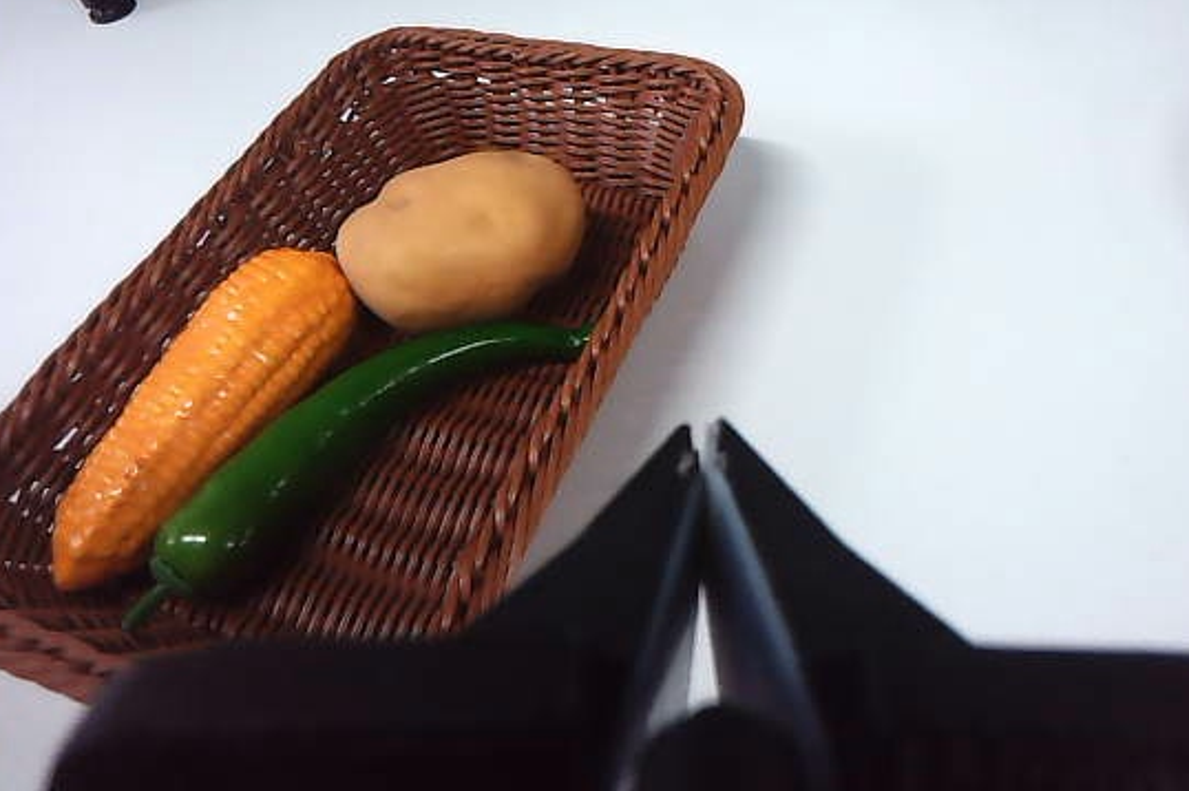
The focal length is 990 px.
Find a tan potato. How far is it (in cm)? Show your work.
Location: (460, 239)
Endpoints: (345, 275), (585, 206)
Apparent size = sqrt((585 - 345)^2 + (275 - 206)^2) = 250 px
Physical size ≈ 9.1 cm
Depth = focal length * physical size / apparent size = 990 * 9.1 / 250 = 36.0 cm
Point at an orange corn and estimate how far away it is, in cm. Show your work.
Location: (202, 414)
Endpoints: (148, 375), (228, 454)
Apparent size = sqrt((228 - 148)^2 + (454 - 375)^2) = 112 px
Physical size ≈ 3.9 cm
Depth = focal length * physical size / apparent size = 990 * 3.9 / 112 = 34.5 cm
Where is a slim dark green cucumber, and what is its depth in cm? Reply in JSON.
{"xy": [343, 440], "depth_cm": 33.7}
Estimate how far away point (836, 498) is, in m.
0.349
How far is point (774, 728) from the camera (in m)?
0.084
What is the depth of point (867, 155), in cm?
46.7
